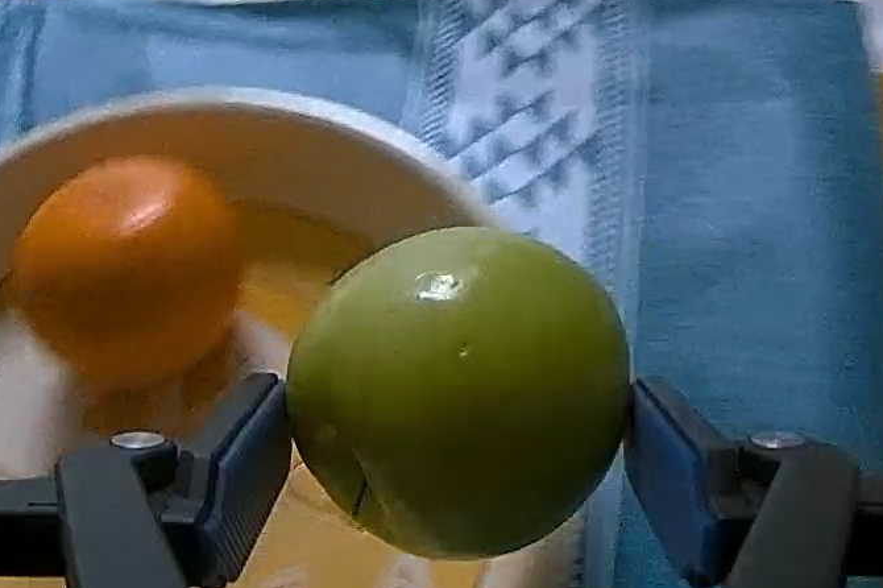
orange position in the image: 125,266
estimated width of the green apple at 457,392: 1.9 inches.
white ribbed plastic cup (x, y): Not found.
